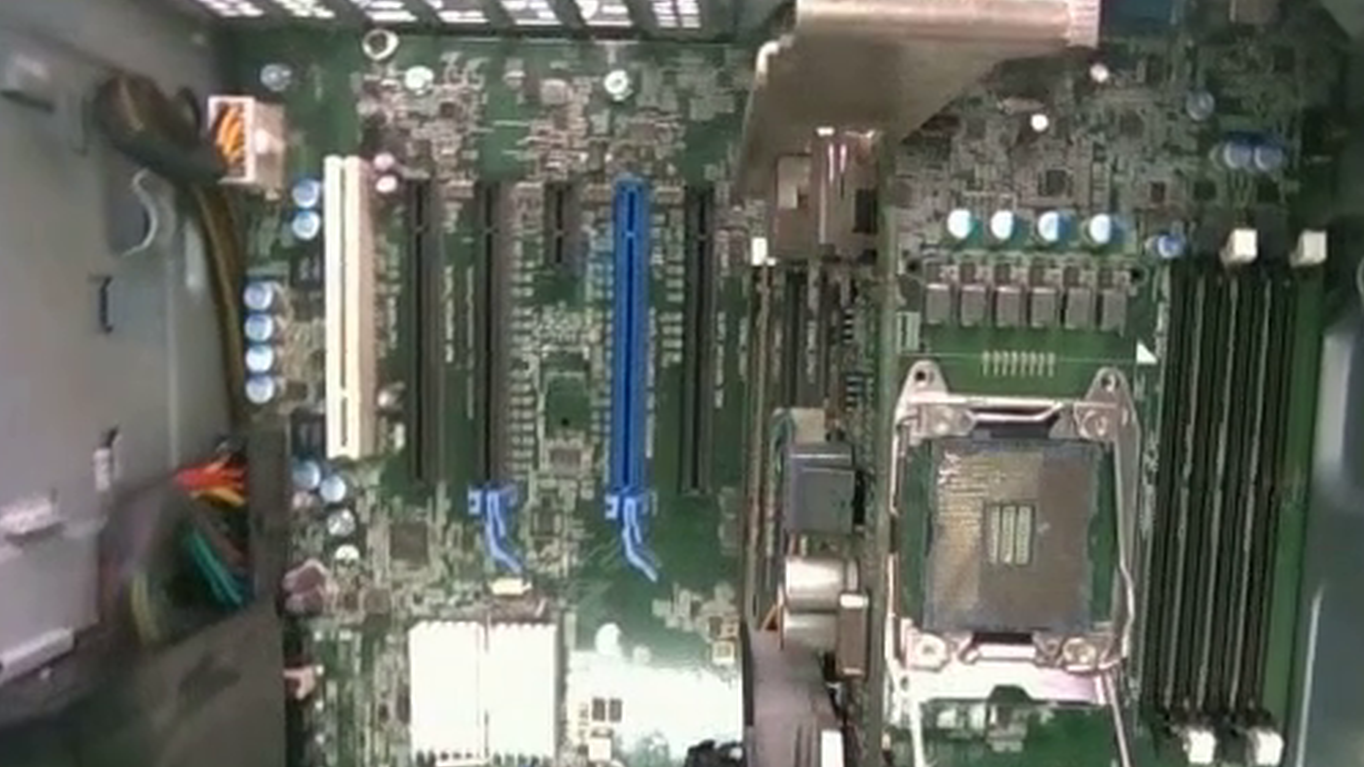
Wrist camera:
(1) Would the test x < width / 2 evaluate to true for the square processor socket?
Solution: no
(2) If the right half of the photo were blacked out, could you still see the square processor socket?
Solution: no
